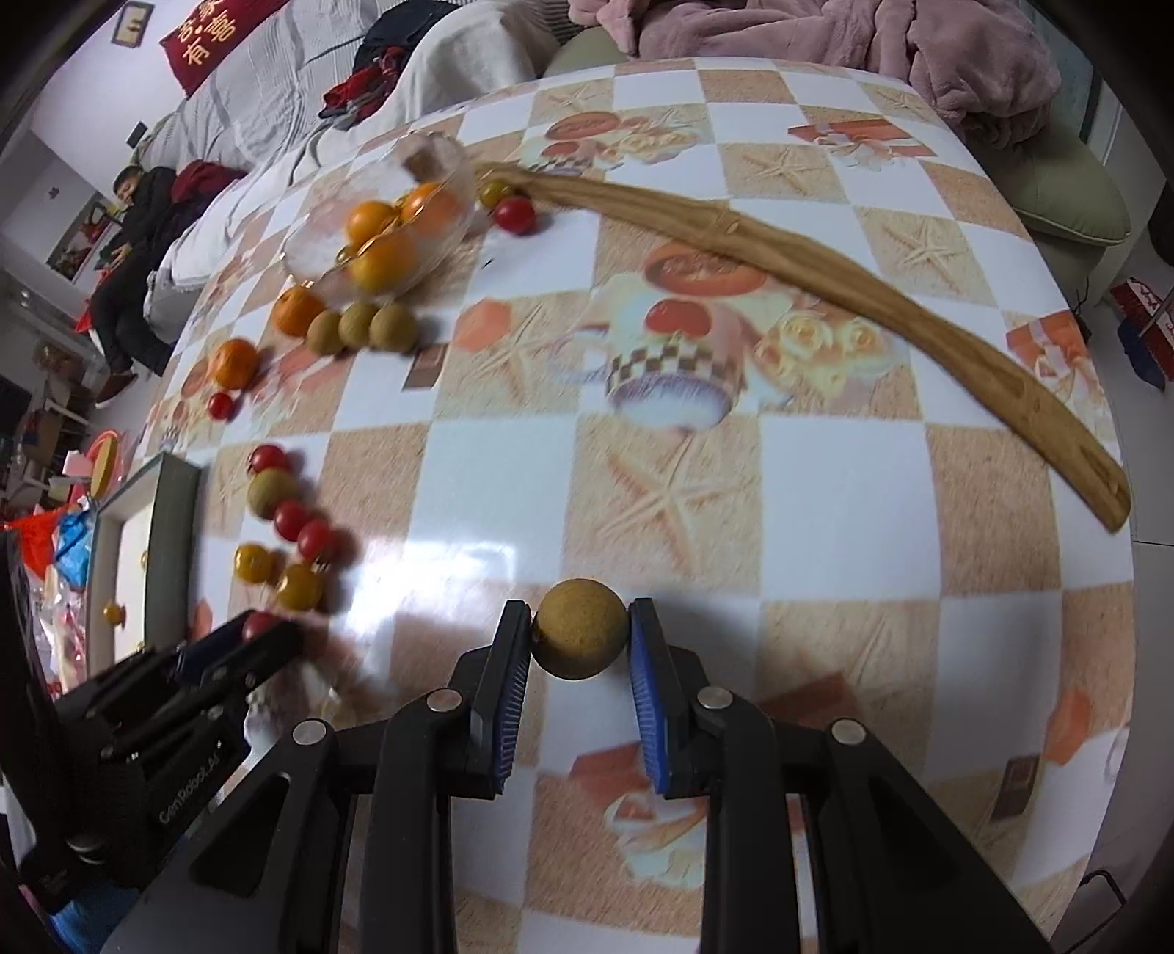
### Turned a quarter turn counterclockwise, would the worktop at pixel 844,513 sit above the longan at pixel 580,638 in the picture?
Yes.

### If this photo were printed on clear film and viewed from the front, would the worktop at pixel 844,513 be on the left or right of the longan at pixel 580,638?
Right.

